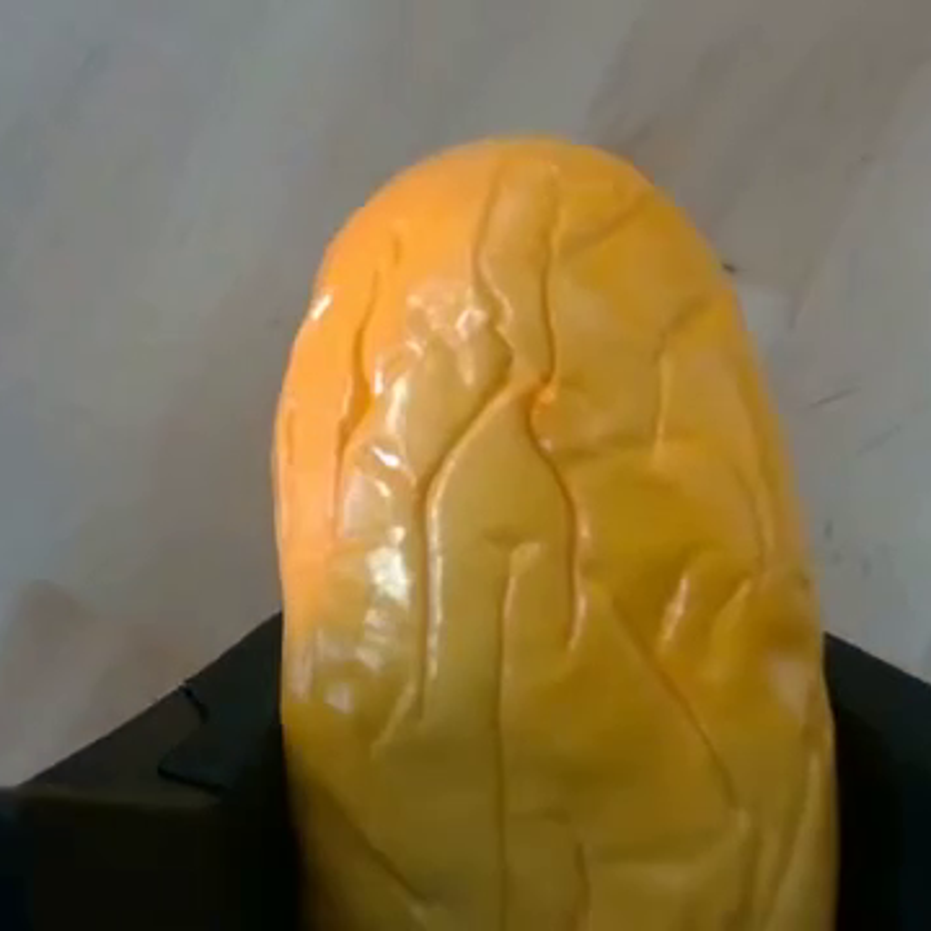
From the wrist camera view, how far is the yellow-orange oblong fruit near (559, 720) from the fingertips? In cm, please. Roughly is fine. Distance is 4 cm.
